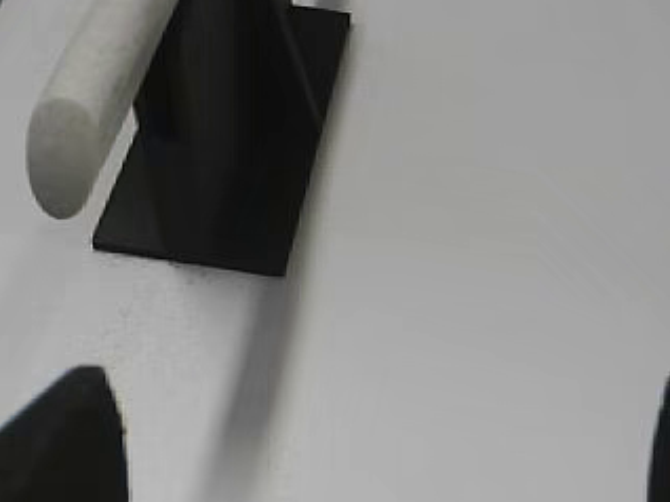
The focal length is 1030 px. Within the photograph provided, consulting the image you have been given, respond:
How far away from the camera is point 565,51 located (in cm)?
49.8

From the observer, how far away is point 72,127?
10.51 inches

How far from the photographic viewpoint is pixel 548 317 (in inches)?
16.09

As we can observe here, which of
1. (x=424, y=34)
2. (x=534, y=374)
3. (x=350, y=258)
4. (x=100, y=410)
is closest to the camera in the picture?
(x=100, y=410)

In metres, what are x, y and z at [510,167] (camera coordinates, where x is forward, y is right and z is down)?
(0.454, 0.078, -0.037)

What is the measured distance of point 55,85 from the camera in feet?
0.892

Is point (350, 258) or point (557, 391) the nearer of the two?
point (557, 391)

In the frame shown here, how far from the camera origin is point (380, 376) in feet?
1.287

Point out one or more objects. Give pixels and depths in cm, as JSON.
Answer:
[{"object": "stand", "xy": [224, 58], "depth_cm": 38.4}]

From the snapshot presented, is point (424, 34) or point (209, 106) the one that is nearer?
point (209, 106)

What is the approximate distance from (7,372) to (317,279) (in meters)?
0.120

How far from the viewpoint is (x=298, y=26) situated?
50.0 cm

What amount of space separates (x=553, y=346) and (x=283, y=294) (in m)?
0.108

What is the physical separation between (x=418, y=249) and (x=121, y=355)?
125mm

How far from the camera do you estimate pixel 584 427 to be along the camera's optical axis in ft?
1.248

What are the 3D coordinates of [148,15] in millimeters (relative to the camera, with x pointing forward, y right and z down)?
(301, -53, -68)

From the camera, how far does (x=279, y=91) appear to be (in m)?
0.441

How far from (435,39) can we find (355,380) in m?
0.194
